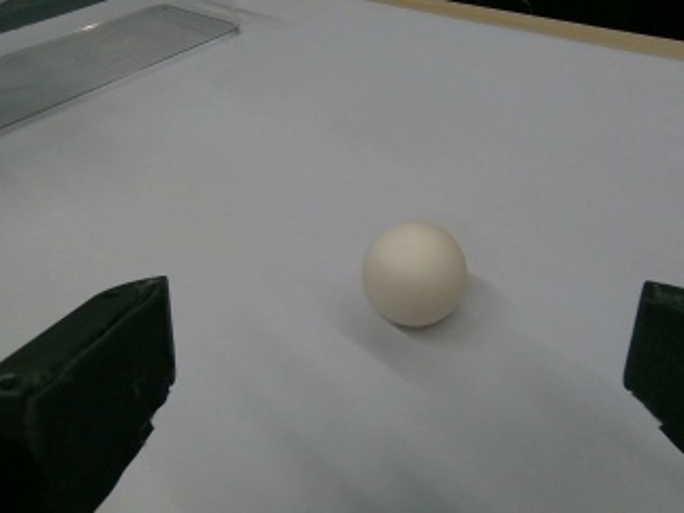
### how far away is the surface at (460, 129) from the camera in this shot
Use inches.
11.5 in

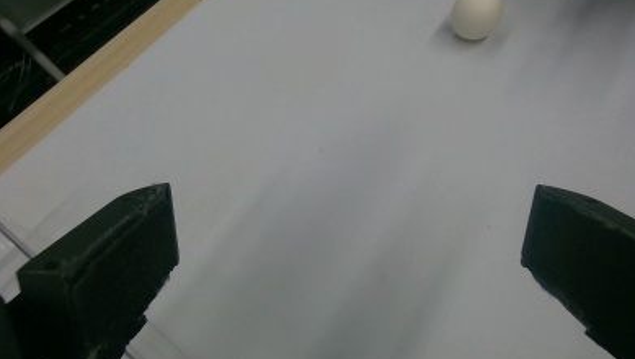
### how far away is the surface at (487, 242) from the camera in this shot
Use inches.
8.7 in

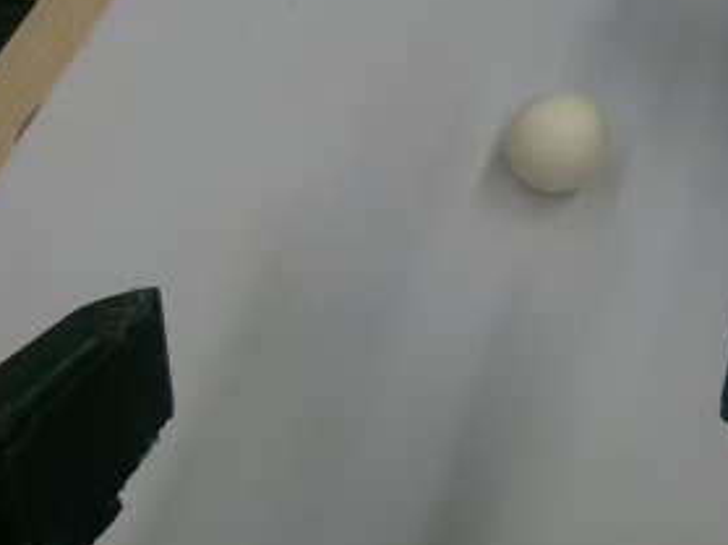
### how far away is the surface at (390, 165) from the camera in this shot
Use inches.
10.8 in

